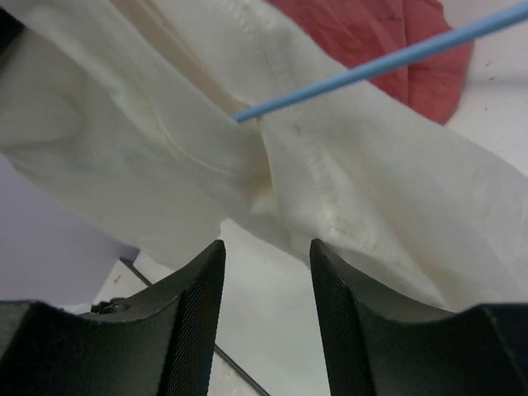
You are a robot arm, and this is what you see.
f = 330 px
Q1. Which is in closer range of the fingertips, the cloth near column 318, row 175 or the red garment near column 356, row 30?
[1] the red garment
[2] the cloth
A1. 2

